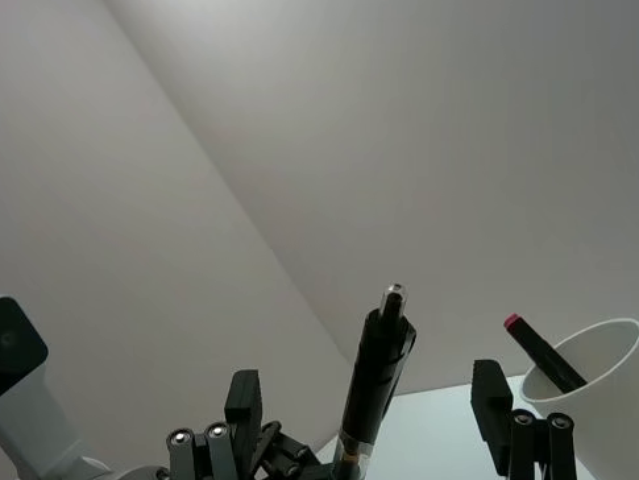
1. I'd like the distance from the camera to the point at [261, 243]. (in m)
~1.025 metres
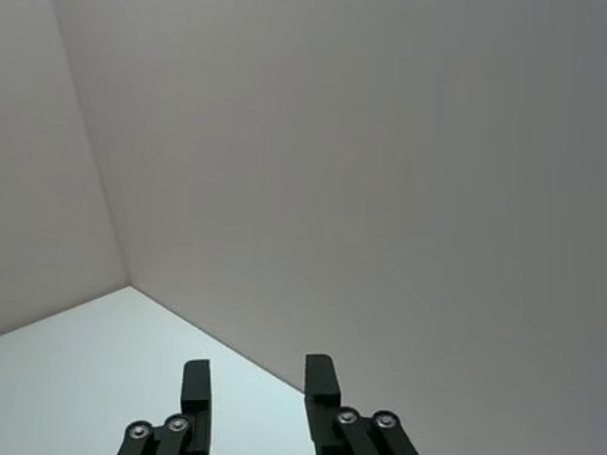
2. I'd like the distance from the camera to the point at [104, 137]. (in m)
~0.775 metres
